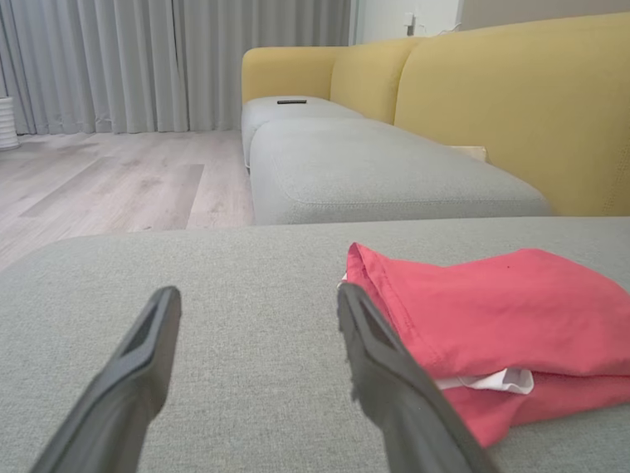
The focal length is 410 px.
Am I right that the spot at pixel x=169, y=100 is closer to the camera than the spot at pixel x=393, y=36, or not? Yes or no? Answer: no
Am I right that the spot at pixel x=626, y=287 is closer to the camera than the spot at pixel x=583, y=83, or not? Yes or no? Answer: yes
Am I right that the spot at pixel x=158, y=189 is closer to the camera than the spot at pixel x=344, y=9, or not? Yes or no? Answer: yes
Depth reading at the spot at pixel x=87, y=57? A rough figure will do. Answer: approx. 11 feet
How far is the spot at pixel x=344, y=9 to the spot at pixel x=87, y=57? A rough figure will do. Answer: approx. 7 feet
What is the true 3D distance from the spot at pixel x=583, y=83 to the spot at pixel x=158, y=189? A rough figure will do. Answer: approx. 6 feet
